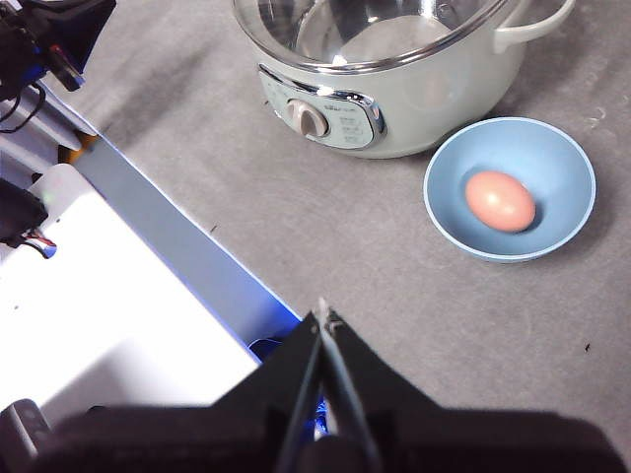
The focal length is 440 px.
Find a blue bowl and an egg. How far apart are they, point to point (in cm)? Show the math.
Blue bowl: at (525, 148), depth ≈ 36.9 cm
Egg: at (498, 199), depth ≈ 35.5 cm
Offset in the image plane ≈ 5.1 cm
Depth offset = 36.9 - 35.5 = 1.4 cm
Distance = √(offset in the image plane² + depth offset²) = √(5.1² + 1.4²) = 5.3 cm
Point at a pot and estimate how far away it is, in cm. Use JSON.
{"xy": [371, 78], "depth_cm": 31.6}
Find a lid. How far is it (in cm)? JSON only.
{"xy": [333, 36], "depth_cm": 45.6}
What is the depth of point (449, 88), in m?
0.337
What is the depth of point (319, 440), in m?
0.067
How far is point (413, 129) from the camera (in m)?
0.369
